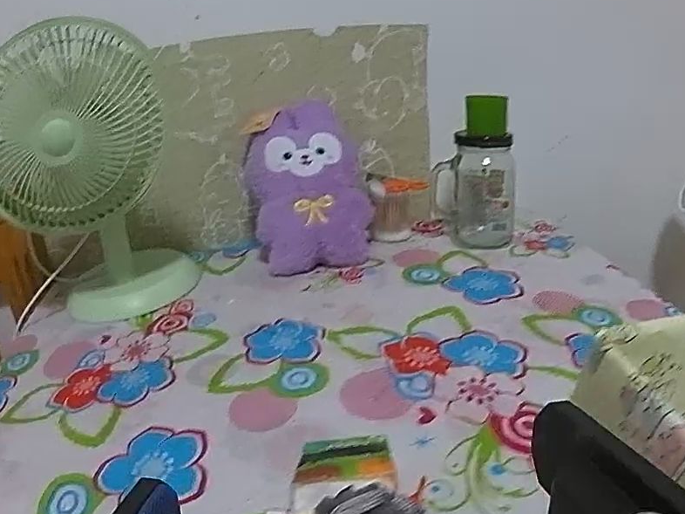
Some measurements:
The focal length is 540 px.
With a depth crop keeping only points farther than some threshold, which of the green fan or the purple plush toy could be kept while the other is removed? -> The purple plush toy.
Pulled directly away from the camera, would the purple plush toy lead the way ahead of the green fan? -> Yes.
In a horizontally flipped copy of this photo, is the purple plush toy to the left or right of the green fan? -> Left.
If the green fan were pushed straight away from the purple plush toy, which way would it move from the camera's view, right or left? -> Left.
